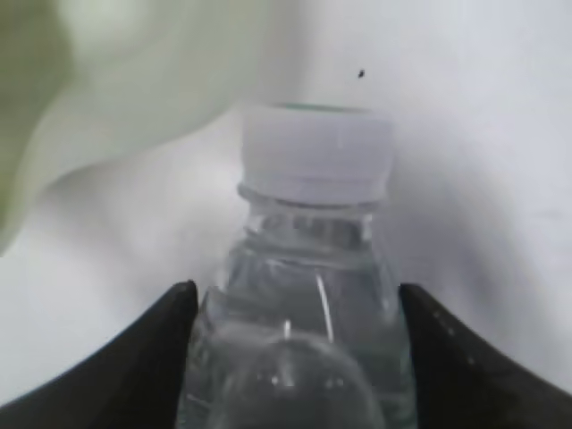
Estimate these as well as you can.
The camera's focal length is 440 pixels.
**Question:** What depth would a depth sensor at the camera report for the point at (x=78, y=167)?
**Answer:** 14.5 cm.

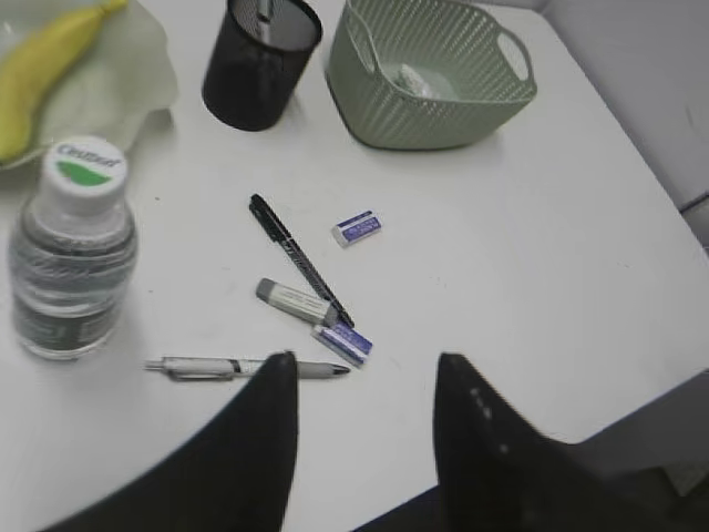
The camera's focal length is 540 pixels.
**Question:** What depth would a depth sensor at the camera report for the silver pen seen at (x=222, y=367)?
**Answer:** 38.0 cm.

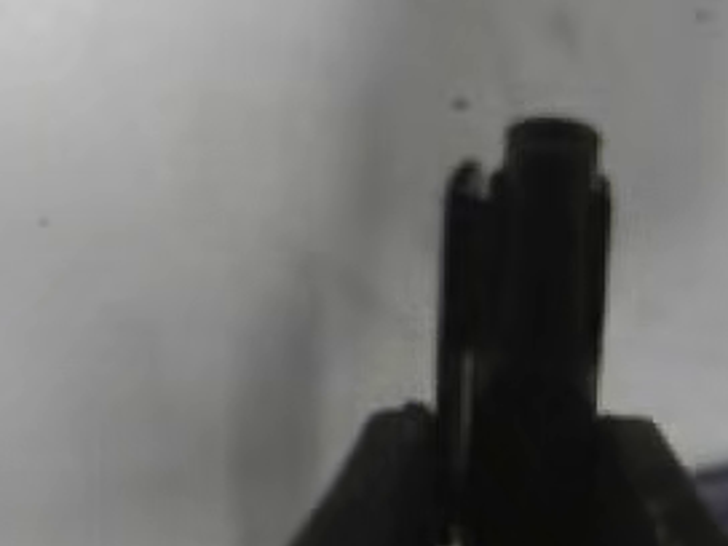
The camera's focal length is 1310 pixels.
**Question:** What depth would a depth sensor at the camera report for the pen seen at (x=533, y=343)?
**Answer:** 10.8 cm.

